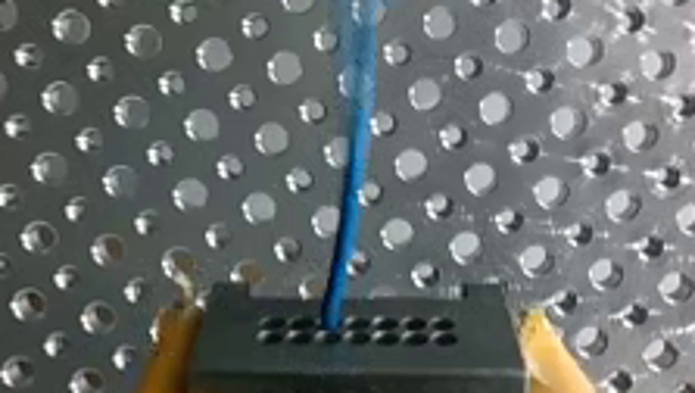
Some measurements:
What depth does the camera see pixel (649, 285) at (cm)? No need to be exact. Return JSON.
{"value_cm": 27}
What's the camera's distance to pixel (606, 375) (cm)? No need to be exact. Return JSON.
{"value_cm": 27}
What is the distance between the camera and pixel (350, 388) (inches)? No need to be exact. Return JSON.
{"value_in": 5}
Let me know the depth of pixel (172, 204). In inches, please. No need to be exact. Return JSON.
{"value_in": 10}
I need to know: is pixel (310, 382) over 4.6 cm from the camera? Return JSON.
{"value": true}
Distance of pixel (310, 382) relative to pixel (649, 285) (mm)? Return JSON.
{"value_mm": 177}
